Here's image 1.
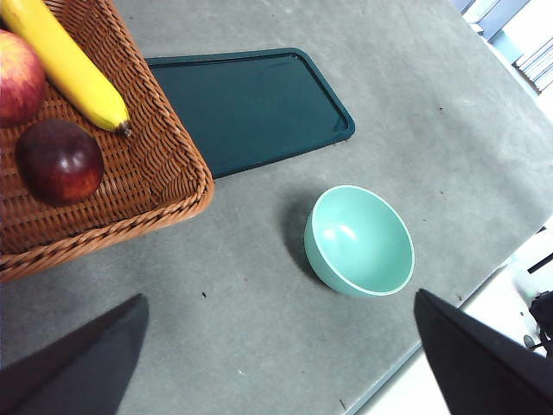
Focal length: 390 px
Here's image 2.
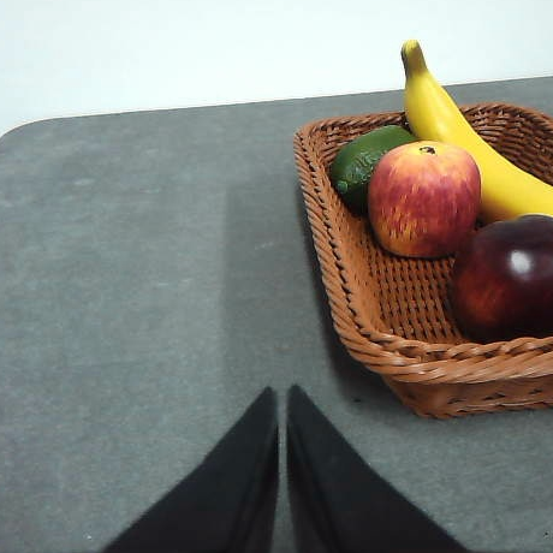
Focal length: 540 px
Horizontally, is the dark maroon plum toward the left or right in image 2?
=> Right.
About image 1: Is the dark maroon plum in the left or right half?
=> Left.
